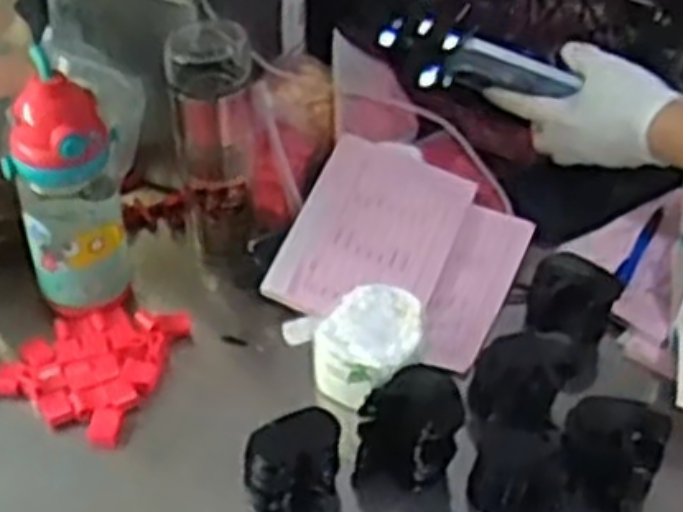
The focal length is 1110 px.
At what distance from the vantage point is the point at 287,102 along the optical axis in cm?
95.6

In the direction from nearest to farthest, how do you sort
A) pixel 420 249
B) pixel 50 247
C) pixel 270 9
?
pixel 50 247 < pixel 420 249 < pixel 270 9

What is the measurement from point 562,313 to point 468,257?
0.315 feet

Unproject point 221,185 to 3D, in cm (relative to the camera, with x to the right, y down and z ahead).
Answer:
(-9.7, -5.7, 89.2)

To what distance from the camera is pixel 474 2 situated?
1124 mm

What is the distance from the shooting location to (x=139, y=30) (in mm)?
931

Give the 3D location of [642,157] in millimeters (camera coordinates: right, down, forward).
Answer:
(251, -82, 958)

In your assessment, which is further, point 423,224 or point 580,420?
point 423,224

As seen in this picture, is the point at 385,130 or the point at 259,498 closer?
the point at 259,498

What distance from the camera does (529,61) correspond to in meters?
0.94

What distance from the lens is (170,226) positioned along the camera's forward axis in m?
0.98

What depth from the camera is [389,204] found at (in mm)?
937

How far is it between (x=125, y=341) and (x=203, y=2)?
0.899ft

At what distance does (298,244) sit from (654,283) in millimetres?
288

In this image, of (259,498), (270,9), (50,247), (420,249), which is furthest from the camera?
(270,9)

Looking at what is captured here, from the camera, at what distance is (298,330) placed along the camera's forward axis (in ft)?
2.84

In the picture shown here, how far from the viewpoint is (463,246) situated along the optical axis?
0.93m

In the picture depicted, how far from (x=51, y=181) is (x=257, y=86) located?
0.20 m

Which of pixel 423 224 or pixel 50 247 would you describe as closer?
pixel 50 247

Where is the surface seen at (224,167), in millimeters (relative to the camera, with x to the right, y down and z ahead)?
(-96, -73, 910)

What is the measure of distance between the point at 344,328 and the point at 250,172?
0.19 m

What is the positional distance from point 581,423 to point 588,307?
0.13 metres

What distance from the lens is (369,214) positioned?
0.93 meters
